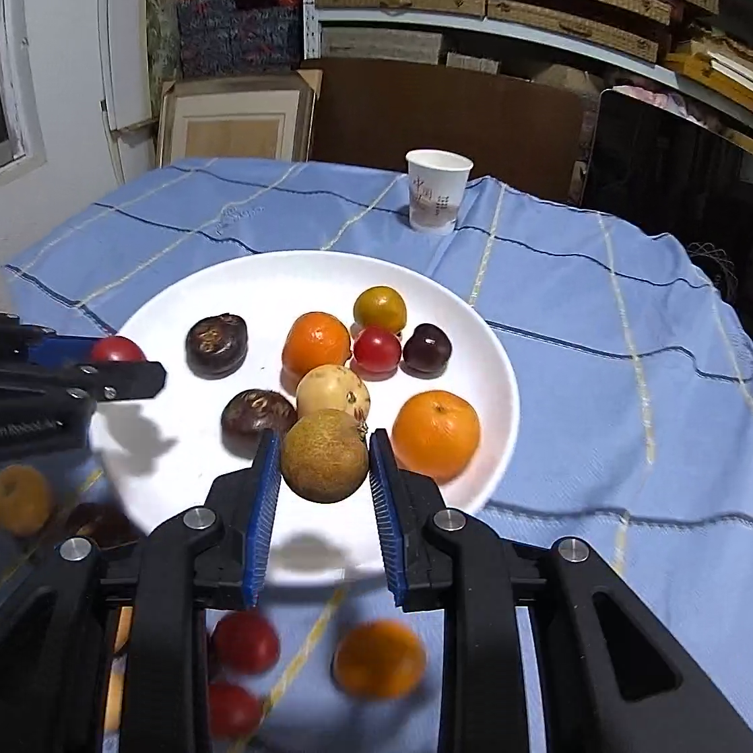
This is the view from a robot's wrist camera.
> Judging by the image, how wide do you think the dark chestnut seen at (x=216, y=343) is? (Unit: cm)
about 4.2 centimeters
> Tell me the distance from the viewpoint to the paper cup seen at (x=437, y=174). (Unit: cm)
about 39.2 centimeters
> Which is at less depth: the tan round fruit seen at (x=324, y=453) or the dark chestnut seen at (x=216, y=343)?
the tan round fruit
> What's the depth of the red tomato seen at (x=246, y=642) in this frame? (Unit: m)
about 0.133 meters
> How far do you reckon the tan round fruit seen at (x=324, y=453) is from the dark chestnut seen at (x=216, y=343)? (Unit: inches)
about 6.8 inches
